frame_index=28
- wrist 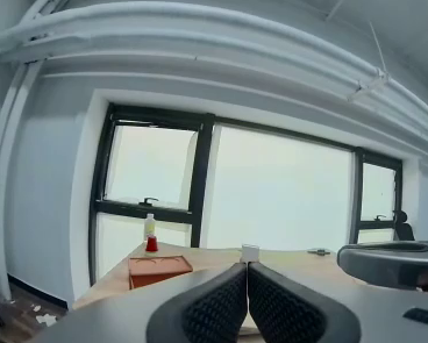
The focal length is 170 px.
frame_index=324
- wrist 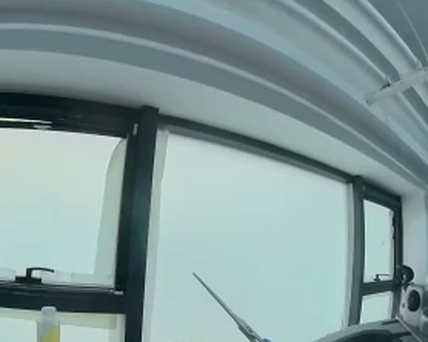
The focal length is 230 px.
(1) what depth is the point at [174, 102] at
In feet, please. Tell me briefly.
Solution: 3.5 ft, roughly.
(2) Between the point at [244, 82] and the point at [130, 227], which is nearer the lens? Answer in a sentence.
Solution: It looks like the point at [130, 227] is nearer.
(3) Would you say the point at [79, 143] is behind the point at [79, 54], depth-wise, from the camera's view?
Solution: Yes.
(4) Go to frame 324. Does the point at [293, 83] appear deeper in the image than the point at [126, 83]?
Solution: Yes.
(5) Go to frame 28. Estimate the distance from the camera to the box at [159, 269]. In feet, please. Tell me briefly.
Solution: Somewhere near 2.0 ft.
